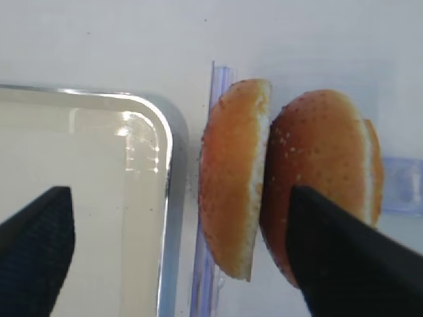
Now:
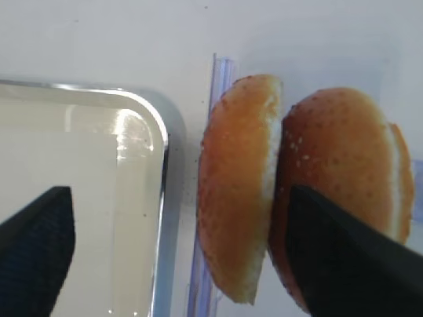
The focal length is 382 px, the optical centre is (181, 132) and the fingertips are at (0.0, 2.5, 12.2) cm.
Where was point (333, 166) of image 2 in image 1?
[315, 155]
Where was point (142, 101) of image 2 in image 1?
[148, 104]
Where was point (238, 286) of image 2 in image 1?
[234, 260]
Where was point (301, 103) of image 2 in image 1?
[290, 104]
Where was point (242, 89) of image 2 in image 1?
[236, 91]
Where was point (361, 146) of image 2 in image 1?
[338, 137]
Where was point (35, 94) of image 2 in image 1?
[42, 98]
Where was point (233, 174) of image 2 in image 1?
[228, 162]
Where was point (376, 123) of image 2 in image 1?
[351, 118]
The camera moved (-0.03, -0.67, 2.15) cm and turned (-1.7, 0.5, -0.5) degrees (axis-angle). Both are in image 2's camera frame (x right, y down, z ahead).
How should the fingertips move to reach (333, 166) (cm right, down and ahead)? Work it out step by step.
In image 1: (315, 155)
Lens distortion: small
With the camera's turn undone = (315, 155) rotated by (1.7, -0.5, 0.5) degrees = (311, 145)
Disparity in x = 311 - 333 = -22 px
Pixels from centre = 311 - 181 = 130 px
Depth = (focal length * move right - pixels from centre * move ahead) / disparity = (382 * (-0.03) - 130 * 2.15) / (-22) = (-11.46 - 279.5) / (-22) = -290.96 / (-22) = 13.2 cm
Right of the camera = (x - centre x) * depth / focal length = (333 - 181) * 13.2 / 382 = 5.3 cm
Down from the camera = (y - centre y) * depth / focal length = (166 - 132) * 13.2 / 382 = 1.2 cm
From the fingertips = (right, down, depth) - fingertips = (5.3, 1.2, 13.2) - (0.0, 2.5, 12.2) = (5.3, -1.3, 1.0) cm
Would the fingertips close on that exact spot? no
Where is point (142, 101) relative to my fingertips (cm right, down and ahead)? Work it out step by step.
In image 1: (148, 104)
Lens distortion: small
With the camera's turn undone = (148, 104) rotated by (1.7, -0.5, 0.5) degrees = (145, 92)
Disparity in y = 92 - 101 = -9 px, too small to triangulate
Estimated depth ≈ 20.2 cm
Right of the camera = (x - centre x) * depth / focal length = (142 - 181) * 20.2 / 382 = -2.1 cm
Down from the camera = (y - centre y) * depth / focal length = (101 - 132) * 20.2 / 382 = -1.6 cm
From the fingertips = (right, down, depth) - fingertips = (-2.1, -1.6, 20.2) - (0.0, 2.5, 12.2) = (-2.1, -4.1, 8.0) cm
Would the fingertips close on that exact spot? no
